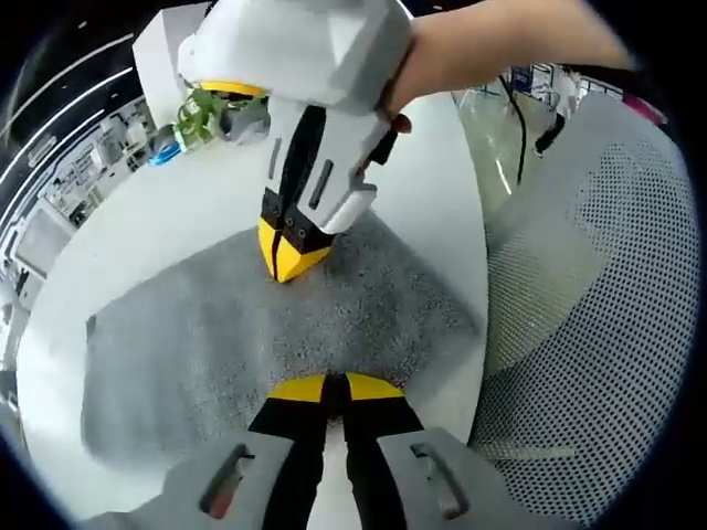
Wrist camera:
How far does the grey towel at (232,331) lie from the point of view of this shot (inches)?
It's 5.7 in away.

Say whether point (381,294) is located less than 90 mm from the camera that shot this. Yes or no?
No.

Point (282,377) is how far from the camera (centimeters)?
It's about 12.5 cm away.

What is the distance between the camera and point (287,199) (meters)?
0.134 m or so.

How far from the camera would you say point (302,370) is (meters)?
Maybe 0.129 m.

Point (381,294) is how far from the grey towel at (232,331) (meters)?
It comes to 0.107 m.

